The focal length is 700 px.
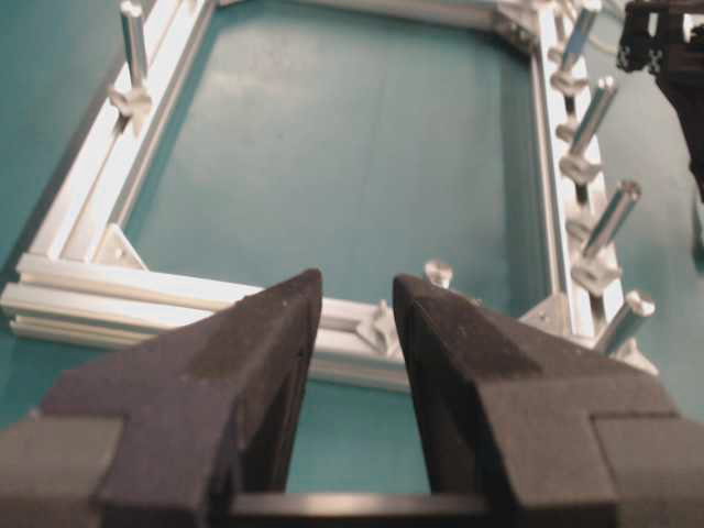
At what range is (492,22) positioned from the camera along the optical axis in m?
0.550

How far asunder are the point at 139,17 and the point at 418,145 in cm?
19.0

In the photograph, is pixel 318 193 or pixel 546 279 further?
pixel 318 193

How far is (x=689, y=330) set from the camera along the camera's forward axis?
39.4 centimetres

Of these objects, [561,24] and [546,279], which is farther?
[561,24]

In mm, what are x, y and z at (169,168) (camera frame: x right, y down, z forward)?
(-103, -55, 426)

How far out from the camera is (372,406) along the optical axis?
13.52 inches

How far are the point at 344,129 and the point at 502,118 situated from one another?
114mm

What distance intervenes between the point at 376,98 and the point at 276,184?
0.111m

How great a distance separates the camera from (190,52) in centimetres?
48.8

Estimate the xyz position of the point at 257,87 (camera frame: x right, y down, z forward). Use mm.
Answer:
(-56, -119, 482)

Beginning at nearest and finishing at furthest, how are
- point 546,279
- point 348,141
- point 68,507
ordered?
point 68,507 → point 546,279 → point 348,141

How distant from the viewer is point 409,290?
0.446 ft

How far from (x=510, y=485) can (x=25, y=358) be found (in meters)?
0.323

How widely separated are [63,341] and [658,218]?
0.362 meters

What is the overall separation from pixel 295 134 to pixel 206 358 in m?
0.381

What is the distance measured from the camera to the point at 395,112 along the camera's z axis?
48.2cm

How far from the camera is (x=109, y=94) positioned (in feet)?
1.342

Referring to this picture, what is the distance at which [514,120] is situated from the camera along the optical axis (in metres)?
0.491

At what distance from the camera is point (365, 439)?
33.3cm

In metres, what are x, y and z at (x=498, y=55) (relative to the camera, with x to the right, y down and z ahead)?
(0.123, -0.157, 0.537)

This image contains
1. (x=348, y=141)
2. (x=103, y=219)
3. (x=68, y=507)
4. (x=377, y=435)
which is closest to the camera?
(x=68, y=507)

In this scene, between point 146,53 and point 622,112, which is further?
point 622,112
